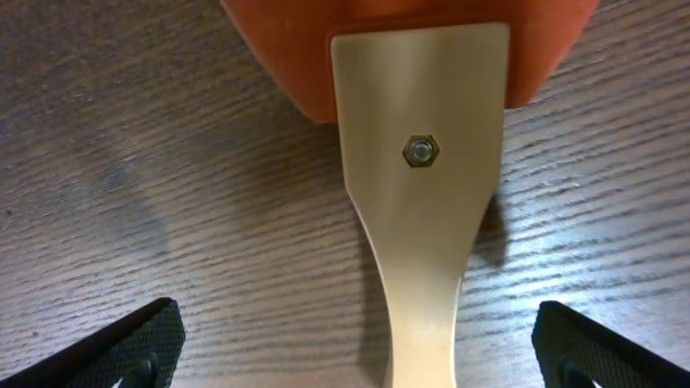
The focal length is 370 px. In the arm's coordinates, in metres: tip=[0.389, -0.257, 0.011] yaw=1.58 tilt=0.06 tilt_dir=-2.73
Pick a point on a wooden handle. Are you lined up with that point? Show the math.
Wooden handle: pixel (420, 79)
Where the gripper would land: (355, 275)
Offset right in the picture ≈ 0.013 m
Offset up in the picture ≈ 0.059 m
Picture right, in the arm's axes = (cos(yaw), sin(yaw)) = (cos(1.58), sin(1.58)) = (-0.009, 1.000)
Picture up, in the arm's axes = (-sin(yaw), cos(yaw)) = (-1.000, -0.009)
Move = offset right * picture right + offset up * picture up = 0.013 * (-0.009, 1.000) + 0.059 * (-1.000, -0.009) = (-0.059, 0.012) m
New position = tip + move = (0.389, -0.257) + (-0.059, 0.012) = (0.330, -0.245) m
Length of the move = sqrt((-0.059)^2 + 0.012^2) = 0.060 m
Lined up (within 0.02 m)? 0.060 >= 0.02, so no
